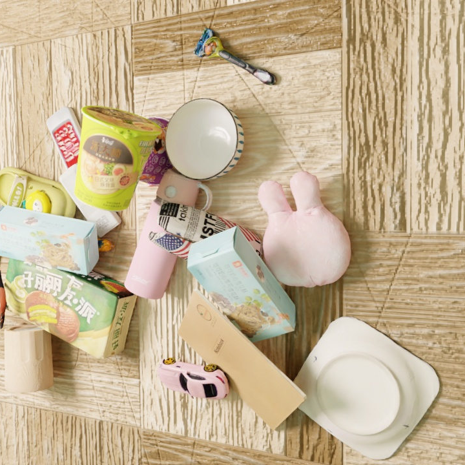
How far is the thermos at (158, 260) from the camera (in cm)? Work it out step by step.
Opposite edges: (192, 179), (134, 294)
Actual size across the line of sight ~ 19.8 cm
Size in the image = sqrt((192 - 134)**2 + (294 - 179)**2) = 129 px
Focal length ~ 590 px
Depth = focal length * actual size / size in the image = 590 * 19.8 / 129 = 90.6 cm
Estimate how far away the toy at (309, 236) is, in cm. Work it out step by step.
Opposite edges: (305, 171), (306, 287)
Actual size across the line of sight ~ 16.0 cm
Size in the image = sqrt((306 - 305)**2 + (287 - 171)**2) = 116 px
Depth = focal length * actual size / size in the image = 590 * 16.0 / 116 = 81.4 cm
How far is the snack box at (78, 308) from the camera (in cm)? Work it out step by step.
Opposite edges: (3, 281), (132, 315)
Actual size across the line of sight ~ 22.8 cm
Size in the image = sqrt((132 - 3)**2 + (315 - 281)**2) = 133 px
Depth = focal length * actual size / size in the image = 590 * 22.8 / 133 = 101.1 cm
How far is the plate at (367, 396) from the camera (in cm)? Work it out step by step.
Opposite edges: (309, 353), (416, 425)
Actual size across the line of sight ~ 17.5 cm
Size in the image = sqrt((416 - 309)**2 + (425 - 353)**2) = 129 px
Depth = focal length * actual size / size in the image = 590 * 17.5 / 129 = 80.0 cm
